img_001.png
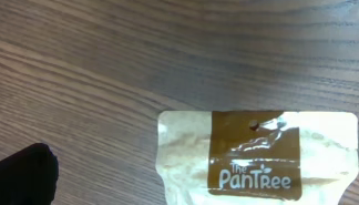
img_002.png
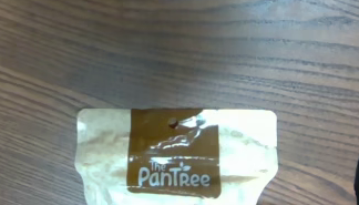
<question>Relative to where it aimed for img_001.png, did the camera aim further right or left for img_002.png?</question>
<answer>Right.</answer>
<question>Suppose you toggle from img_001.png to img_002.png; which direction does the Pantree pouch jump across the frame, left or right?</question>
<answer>Left.</answer>
